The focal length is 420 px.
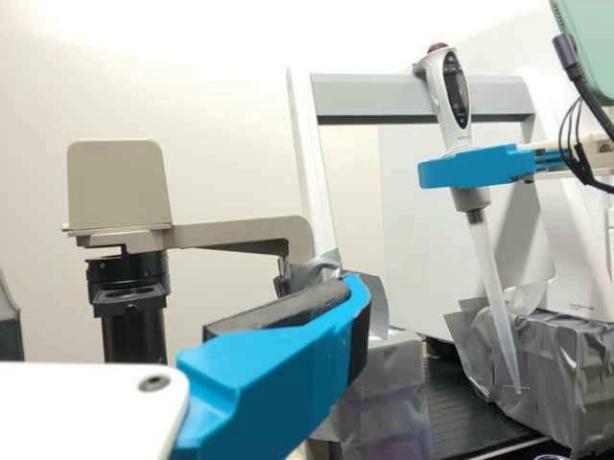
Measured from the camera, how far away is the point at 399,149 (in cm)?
69.9

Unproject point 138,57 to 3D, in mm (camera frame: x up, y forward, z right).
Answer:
(380, 924, -368)

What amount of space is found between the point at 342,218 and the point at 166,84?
0.50m

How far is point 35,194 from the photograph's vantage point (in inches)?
36.23

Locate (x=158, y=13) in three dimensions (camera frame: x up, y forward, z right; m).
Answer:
(0.480, 0.935, -0.327)

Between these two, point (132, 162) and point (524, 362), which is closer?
point (132, 162)

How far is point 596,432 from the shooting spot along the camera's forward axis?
0.40 metres

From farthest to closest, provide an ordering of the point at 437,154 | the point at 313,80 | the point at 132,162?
the point at 437,154 > the point at 313,80 > the point at 132,162

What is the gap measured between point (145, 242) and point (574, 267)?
0.41 metres

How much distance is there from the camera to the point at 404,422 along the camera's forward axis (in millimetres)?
368

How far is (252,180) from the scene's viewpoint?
975mm

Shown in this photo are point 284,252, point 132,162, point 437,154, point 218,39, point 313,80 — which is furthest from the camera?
point 218,39

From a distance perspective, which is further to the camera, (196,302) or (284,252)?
(196,302)

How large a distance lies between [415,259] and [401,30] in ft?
2.12

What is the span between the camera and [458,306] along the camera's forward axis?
61.0cm

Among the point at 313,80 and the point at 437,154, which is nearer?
the point at 313,80

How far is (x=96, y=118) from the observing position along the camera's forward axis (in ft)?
2.98

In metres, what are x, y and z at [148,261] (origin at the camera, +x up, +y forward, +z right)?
(-0.024, 0.321, -0.121)

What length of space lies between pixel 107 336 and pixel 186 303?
69.7 centimetres

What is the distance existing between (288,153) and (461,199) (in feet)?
2.23

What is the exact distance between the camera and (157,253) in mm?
326

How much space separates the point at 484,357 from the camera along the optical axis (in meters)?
0.51

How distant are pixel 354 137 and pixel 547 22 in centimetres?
57.2
